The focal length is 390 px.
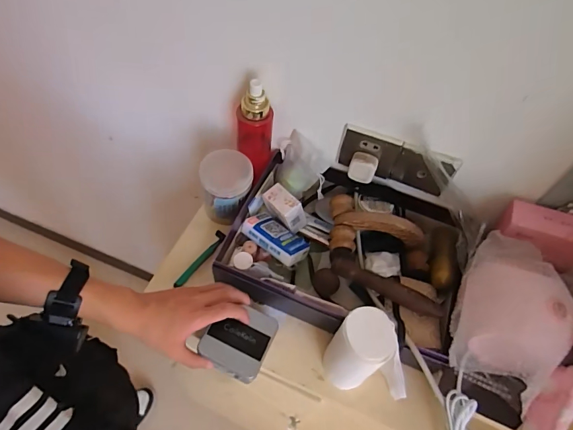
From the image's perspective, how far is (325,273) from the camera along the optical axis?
59.6cm

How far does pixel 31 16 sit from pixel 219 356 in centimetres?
96.3

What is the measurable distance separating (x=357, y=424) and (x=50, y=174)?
1295 millimetres

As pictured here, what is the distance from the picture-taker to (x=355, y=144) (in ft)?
1.984

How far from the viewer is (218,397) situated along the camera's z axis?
130.3 cm

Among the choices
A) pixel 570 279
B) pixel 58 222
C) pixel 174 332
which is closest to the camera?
pixel 174 332

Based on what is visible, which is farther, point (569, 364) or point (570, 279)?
point (570, 279)

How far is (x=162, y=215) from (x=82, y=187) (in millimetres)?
287

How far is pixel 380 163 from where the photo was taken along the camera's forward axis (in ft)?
2.060

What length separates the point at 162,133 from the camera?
1.146m

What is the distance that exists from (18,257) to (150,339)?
0.176 meters

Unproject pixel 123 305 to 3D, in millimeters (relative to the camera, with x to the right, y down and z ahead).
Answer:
(-200, 111, 471)

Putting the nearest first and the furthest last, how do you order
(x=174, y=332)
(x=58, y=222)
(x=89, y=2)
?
1. (x=174, y=332)
2. (x=89, y=2)
3. (x=58, y=222)

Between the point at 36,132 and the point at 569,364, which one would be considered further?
the point at 36,132

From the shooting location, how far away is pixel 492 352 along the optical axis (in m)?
0.469

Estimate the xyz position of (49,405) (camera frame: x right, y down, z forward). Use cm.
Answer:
(-23.8, 19.1, 38.4)

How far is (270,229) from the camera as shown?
0.618m

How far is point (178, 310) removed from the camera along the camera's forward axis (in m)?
0.488

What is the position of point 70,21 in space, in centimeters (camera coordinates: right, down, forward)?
(-53.4, -47.7, 94.6)

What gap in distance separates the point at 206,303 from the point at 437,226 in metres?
0.422

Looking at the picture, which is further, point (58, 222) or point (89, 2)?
point (58, 222)

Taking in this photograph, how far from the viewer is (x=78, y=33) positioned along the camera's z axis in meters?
0.968

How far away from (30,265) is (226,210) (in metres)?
0.286
